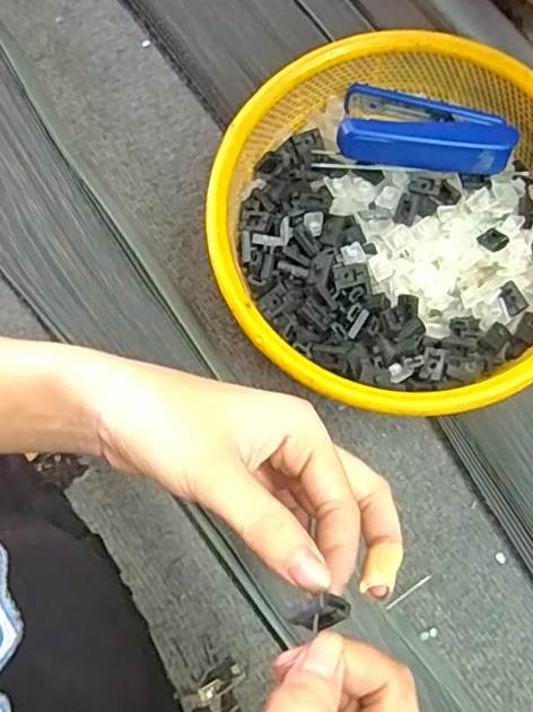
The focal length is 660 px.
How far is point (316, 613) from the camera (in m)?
0.214
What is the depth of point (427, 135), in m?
0.397
